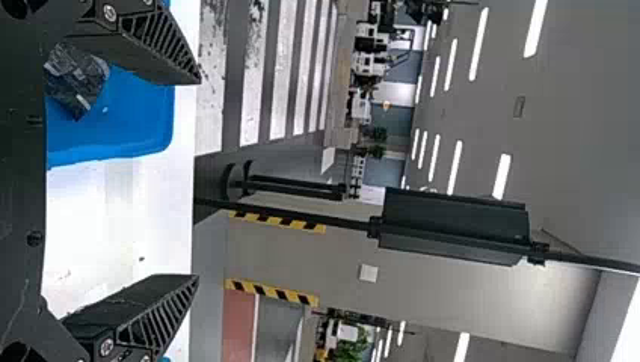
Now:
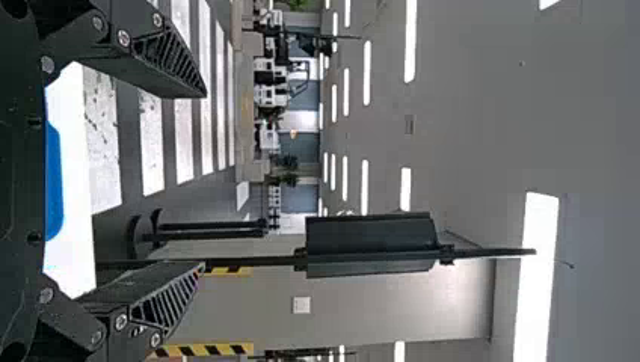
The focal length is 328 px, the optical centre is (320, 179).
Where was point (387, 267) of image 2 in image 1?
[464, 253]
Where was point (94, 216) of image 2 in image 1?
[196, 157]
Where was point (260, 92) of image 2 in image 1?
[358, 59]
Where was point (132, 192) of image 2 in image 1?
[230, 141]
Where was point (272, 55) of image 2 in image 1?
[376, 20]
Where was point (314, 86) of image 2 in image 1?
[416, 57]
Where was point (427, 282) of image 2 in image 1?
[511, 278]
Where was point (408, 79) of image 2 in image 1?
[528, 53]
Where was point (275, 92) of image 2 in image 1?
[374, 61]
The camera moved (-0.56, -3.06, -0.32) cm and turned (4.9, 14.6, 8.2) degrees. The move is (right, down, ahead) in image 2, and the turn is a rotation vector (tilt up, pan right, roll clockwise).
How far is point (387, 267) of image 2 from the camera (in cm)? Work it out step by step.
Same point in image 1: (464, 253)
Lens distortion: small
With the camera's turn undone = (464, 253) rotated by (-4.9, -14.6, -8.2) degrees = (385, 262)
Parallax in y = 262 - 267 = -5 px, too small to triangulate
Depth by eye ≈ 177.4 cm
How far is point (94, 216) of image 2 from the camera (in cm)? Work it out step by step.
Same point in image 1: (196, 157)
Lens distortion: small
With the camera's turn undone = (196, 157) rotated by (-4.9, -14.6, -8.2) degrees = (88, 211)
Parallax in x = 88 - 94 = -6 px, too small to triangulate
Depth by eye ≈ 177.6 cm
